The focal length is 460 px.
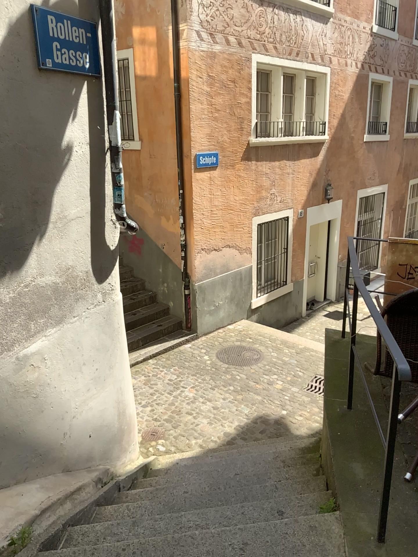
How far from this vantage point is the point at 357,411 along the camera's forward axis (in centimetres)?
302

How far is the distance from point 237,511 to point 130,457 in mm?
1527

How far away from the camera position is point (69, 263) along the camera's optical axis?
112 inches

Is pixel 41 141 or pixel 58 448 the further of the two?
pixel 58 448

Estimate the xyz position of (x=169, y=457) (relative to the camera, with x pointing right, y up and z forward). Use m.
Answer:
(-0.36, -1.61, 4.14)

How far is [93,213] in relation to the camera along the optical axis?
9.74 ft

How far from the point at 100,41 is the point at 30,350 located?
186cm

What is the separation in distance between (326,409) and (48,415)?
1.75m

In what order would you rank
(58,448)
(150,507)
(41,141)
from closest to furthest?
(41,141)
(150,507)
(58,448)

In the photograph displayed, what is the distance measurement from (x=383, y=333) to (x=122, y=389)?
1945 mm

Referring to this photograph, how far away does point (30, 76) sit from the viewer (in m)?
2.36

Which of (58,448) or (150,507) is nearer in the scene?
(150,507)

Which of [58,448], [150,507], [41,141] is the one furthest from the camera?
[58,448]

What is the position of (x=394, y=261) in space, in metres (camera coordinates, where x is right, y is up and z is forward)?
(1.48, 0.13, 3.73)

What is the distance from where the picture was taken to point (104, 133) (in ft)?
9.58

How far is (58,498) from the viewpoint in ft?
8.64

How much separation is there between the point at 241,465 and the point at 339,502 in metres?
1.30

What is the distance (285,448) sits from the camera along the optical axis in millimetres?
4105

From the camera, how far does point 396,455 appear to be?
255cm

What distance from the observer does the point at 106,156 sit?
117 inches

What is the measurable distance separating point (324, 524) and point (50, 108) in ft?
8.29

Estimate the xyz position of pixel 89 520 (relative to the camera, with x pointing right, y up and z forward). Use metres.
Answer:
(-0.67, -1.36, 2.59)
